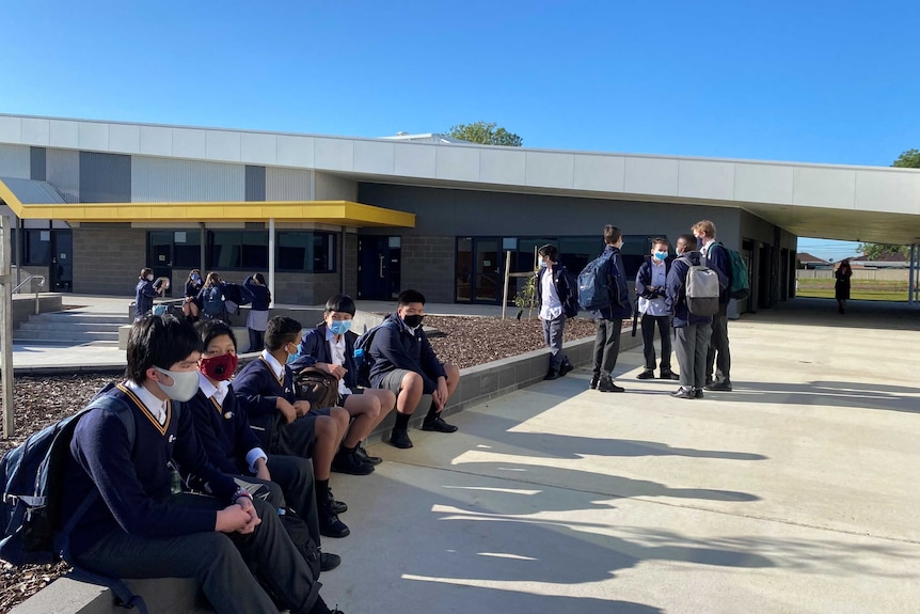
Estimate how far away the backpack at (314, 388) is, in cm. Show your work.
Opposite edges: (294, 387), (338, 387)
Physical size ~ 28.1 cm
Size in the image = 338 - 294 = 44 px
Focal length ~ 700 px
Distance from the camera = focal length * physical size / size in the image = 700 * 28.1 / 44 = 447.0 cm
